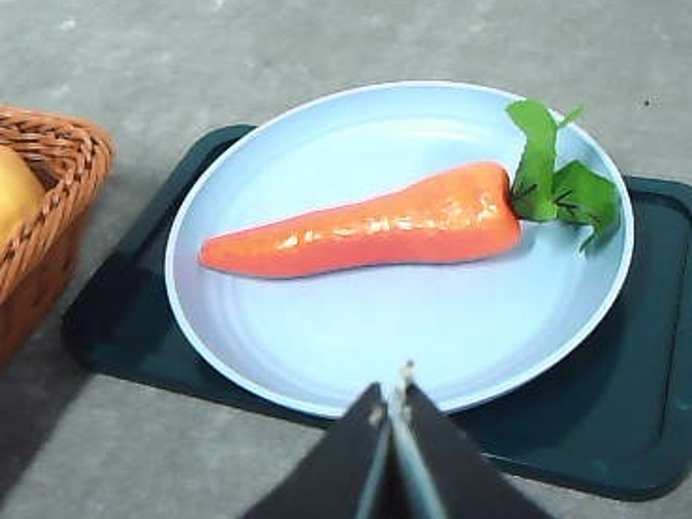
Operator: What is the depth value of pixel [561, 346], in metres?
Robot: 0.310 m from the camera.
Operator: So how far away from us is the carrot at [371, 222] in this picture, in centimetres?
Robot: Close to 35.8 cm.
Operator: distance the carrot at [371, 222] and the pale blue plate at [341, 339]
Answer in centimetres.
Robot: Somewhere around 5.1 cm.
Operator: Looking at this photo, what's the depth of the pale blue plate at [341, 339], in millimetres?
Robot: Looks like 355 mm.
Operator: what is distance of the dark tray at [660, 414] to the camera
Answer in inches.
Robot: Somewhere near 12.3 in.
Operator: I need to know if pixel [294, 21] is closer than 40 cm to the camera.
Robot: No.
